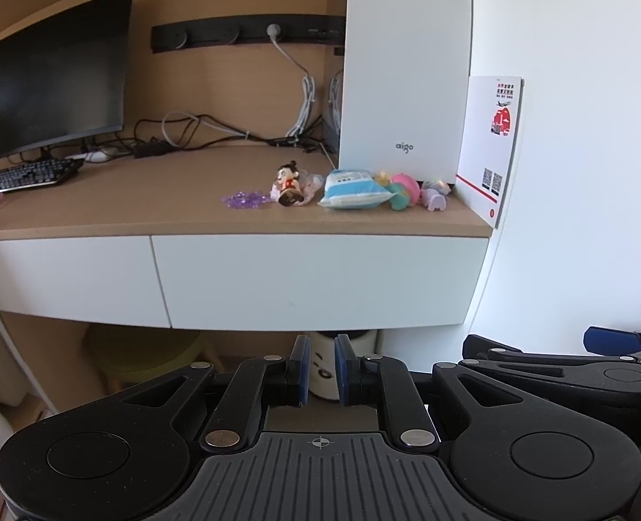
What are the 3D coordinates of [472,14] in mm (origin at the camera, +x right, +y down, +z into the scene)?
(261, -422, 406)

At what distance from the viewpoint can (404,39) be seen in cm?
43.2

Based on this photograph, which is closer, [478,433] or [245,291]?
[478,433]

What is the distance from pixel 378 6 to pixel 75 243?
58.0 centimetres

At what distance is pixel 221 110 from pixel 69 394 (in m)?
0.929

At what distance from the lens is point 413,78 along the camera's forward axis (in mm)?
464

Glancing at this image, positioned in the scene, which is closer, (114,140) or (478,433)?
(478,433)

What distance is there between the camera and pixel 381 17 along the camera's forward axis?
0.413 metres

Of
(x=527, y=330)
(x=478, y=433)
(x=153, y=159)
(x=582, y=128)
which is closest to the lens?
(x=478, y=433)

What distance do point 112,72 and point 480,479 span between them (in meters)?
0.958

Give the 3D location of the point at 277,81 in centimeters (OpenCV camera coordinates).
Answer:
(-11.7, -49.1, 81.3)

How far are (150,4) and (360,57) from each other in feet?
2.315

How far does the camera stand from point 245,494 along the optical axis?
0.144ft

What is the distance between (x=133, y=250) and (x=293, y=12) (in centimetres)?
75.6

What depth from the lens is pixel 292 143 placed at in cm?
88.8

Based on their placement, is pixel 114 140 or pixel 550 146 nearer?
pixel 550 146

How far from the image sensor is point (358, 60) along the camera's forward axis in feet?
1.486

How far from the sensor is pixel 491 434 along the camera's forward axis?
0.183ft

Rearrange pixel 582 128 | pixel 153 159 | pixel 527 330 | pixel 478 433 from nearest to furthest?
1. pixel 478 433
2. pixel 582 128
3. pixel 527 330
4. pixel 153 159

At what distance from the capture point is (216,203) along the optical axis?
0.455 m

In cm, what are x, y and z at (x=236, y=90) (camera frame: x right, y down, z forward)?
(-23.0, -46.9, 81.0)

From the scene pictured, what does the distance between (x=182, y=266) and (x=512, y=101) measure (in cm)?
51.3

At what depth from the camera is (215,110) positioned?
829 millimetres
